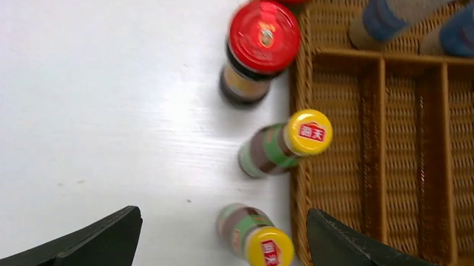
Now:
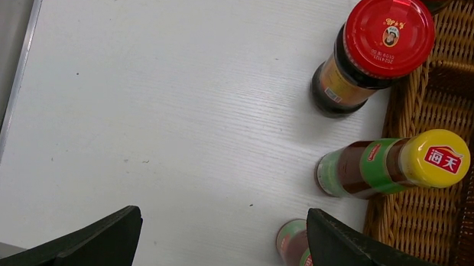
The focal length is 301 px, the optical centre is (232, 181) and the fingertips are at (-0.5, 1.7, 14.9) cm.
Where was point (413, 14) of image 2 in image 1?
[280, 17]
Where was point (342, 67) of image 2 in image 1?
[236, 68]
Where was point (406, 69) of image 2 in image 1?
[285, 62]
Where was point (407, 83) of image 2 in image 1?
[296, 71]
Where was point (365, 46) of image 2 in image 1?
[248, 48]
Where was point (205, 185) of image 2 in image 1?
[142, 191]
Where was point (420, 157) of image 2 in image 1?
[296, 134]
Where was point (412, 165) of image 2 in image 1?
[292, 141]
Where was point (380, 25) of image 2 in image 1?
[256, 30]
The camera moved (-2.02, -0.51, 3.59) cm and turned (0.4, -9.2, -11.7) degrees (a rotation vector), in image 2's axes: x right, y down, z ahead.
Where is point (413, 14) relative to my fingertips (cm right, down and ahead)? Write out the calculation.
In image 1: (280, 17)
Lens distortion: small
Corrected for the turn = (280, 17) rotated by (-0.4, 9.2, 11.7) degrees = (365, 31)
Disparity in x = 365 - 413 = -48 px
Pixels from centre = 365 - 232 = 133 px
Depth = (focal length * move right - pixels from centre * move ahead) / disparity = (301 * (-2.02) - 133 * 3.59) / (-48) = (-608.02 - 477.47) / (-48) = -1085.49 / (-48) = 22.6 cm
Right of the camera ≈ 13.8 cm
Down from the camera ≈ -12.8 cm
Offset = (right, down, depth) - fingertips = (13.8, -12.8, 22.6) - (-0.5, 1.7, 14.9) = (14.3, -14.5, 7.7) cm
Between the fingers? no
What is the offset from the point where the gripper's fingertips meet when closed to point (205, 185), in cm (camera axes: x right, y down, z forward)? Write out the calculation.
In image 1: (142, 191)
Lens distortion: small
Corrected for the turn = (142, 191) rotated by (-0.4, 9.2, 11.7) degrees = (192, 180)
Disparity in x = 192 - 205 = -13 px
Pixels from centre = 192 - 232 = -40 px
Depth = (focal length * move right - pixels from centre * move ahead) / disparity = (301 * (-2.02) - (-40) * 3.59) / (-13) = (-608.02 - (-143.6)) / (-13) = -464.42 / (-13) = 35.7 cm
Right of the camera = (x - centre x) * depth / focal length = (205 - 232) * 35.7 / 301 = -3.2 cm
Down from the camera = (y - centre y) * depth / focal length = (185 - 181) * 35.7 / 301 = 0.5 cm
Offset = (right, down, depth) - fingertips = (-3.2, 0.5, 35.7) - (-0.5, 1.7, 14.9) = (-2.7, -1.2, 20.8) cm
Between the fingers? no
